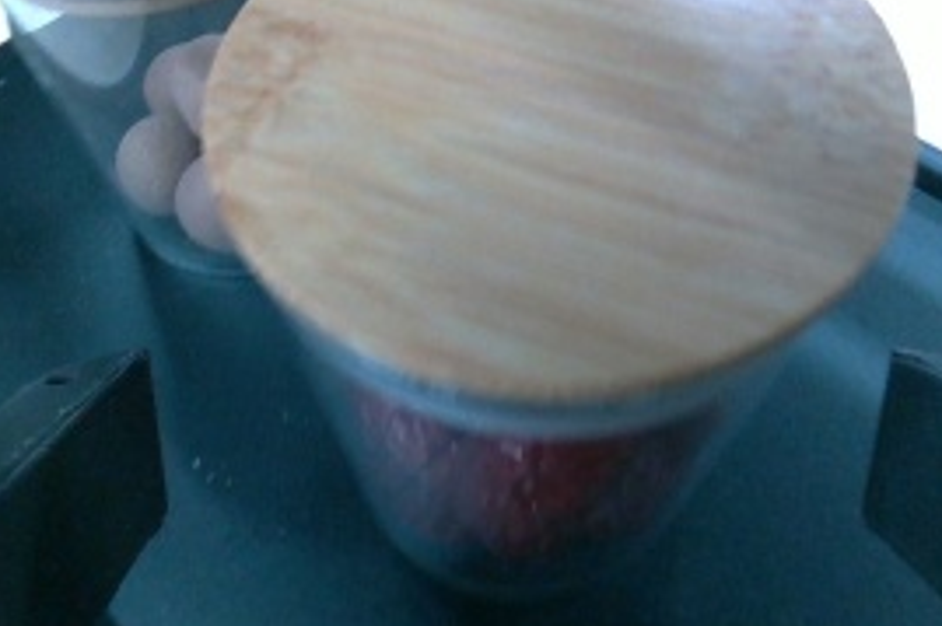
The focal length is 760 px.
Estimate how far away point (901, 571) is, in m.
0.13
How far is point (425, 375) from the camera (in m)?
0.06
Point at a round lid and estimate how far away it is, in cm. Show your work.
Position in the image: (562, 141)
Edges: (208, 155), (915, 155)
Span in the image = 915 - 208 = 707 px
True span ~ 6.4 cm
Depth = focal length * true span / span in the image = 760 * 6.4 / 707 = 6.9 cm
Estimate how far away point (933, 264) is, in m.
0.17
